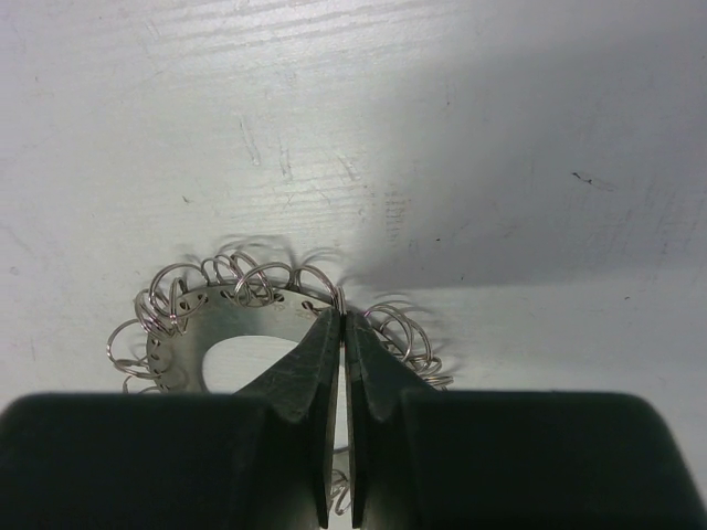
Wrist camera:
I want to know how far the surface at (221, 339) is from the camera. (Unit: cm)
Roughly 19.4 cm.

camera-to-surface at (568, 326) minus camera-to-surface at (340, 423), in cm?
Just about 5.2 cm.

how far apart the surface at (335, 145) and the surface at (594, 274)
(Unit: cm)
Roughly 9.3 cm.

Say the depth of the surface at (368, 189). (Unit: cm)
13.9 cm or so.

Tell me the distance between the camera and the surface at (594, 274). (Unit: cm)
Depth: 13.9 cm.

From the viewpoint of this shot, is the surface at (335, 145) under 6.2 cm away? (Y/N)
N.

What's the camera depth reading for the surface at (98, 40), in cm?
Around 12.9 cm.

